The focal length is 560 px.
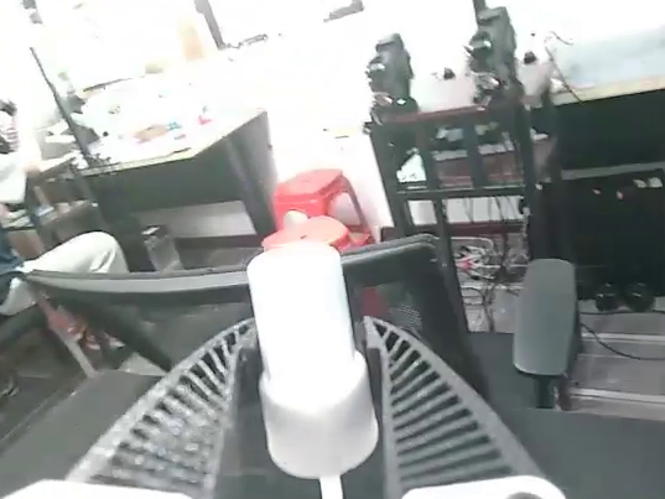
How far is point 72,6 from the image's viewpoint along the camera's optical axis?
7.196ft

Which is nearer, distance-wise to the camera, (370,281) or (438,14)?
(370,281)

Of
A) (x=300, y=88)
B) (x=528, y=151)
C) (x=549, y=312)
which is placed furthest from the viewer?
(x=300, y=88)

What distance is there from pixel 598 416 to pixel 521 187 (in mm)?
736

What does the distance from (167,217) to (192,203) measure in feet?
0.666

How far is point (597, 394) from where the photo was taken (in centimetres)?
127.0

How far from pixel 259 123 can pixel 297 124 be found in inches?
6.54

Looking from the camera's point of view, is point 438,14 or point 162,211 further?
point 162,211

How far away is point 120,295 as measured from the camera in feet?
1.785

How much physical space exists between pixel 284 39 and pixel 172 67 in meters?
0.537

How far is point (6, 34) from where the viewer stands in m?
2.285

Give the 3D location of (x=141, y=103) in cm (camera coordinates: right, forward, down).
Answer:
(-75.7, 222.2, -58.1)

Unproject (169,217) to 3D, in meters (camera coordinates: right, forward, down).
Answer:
(-0.720, 2.476, -0.142)

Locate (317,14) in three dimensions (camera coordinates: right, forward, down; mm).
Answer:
(-46, 1736, -735)

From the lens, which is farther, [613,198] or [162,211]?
[162,211]

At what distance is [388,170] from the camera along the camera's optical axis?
4.341ft

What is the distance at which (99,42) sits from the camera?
222.6 centimetres

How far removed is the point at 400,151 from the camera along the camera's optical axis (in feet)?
4.361

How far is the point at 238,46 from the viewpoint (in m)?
1.935

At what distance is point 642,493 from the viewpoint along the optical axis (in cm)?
42.6

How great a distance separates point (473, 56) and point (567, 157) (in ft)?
1.664

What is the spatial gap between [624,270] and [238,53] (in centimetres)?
141.0

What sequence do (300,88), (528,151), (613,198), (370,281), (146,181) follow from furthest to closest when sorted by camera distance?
(146,181) > (300,88) > (613,198) > (528,151) > (370,281)
